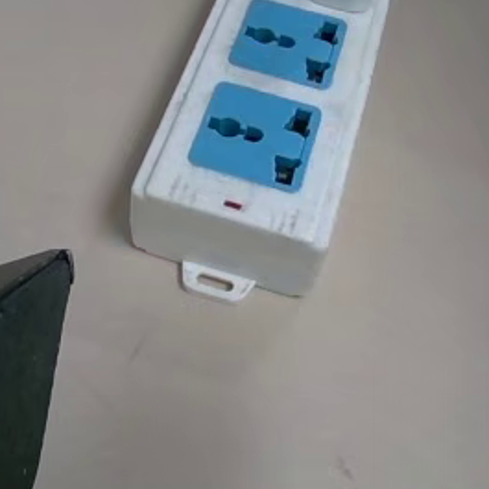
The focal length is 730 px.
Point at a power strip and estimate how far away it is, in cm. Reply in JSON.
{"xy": [242, 176], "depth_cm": 20.1}
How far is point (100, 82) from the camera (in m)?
0.26
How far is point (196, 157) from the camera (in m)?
0.20
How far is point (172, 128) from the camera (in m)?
0.21
